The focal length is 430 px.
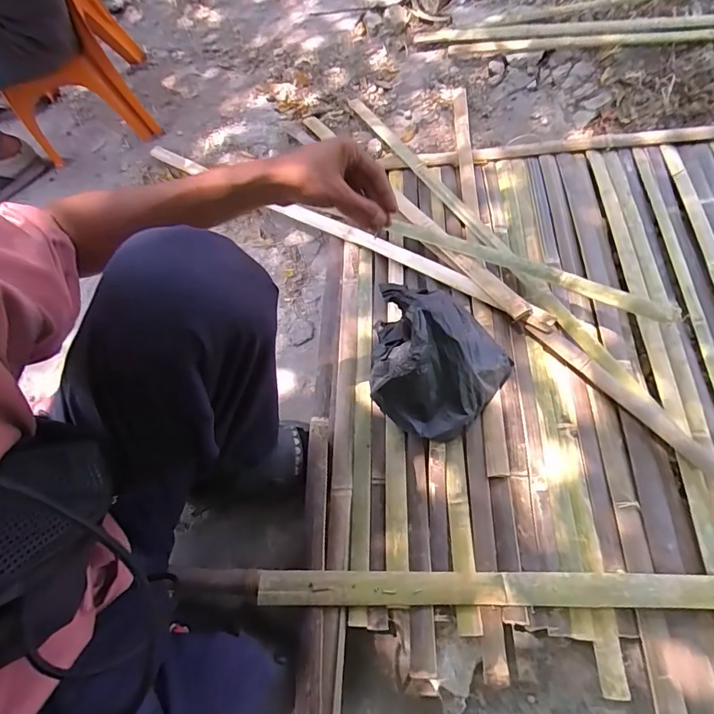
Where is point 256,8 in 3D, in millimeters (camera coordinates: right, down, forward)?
(-332, -1149, 1412)

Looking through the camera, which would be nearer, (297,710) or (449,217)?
(297,710)

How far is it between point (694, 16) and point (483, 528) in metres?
1.21

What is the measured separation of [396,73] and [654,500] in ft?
3.68

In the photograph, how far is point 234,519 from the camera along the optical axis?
0.71 metres

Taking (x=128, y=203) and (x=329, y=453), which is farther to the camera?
(x=329, y=453)

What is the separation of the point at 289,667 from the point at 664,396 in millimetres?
647

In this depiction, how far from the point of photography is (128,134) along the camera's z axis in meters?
1.25

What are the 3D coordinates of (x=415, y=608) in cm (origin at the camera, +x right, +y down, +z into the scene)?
(7.3, 31.5, 53.8)

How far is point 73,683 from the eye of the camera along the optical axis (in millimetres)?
329

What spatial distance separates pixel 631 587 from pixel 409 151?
36.10 inches

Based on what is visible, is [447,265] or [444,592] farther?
[447,265]

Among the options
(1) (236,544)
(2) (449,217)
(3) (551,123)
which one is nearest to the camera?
(1) (236,544)

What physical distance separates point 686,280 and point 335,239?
63.2cm

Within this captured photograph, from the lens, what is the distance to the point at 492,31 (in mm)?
1060

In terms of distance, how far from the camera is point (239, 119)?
1153mm

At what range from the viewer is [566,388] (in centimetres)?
66.4

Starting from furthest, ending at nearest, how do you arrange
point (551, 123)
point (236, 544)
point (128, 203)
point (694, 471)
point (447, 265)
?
point (551, 123)
point (447, 265)
point (236, 544)
point (694, 471)
point (128, 203)

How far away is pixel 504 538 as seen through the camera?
566 mm

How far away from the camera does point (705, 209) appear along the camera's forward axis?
77.9 centimetres

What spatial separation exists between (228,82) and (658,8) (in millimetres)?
1114

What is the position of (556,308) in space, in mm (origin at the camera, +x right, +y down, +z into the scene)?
(326, -80, 700)

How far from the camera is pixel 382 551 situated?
58.0 cm
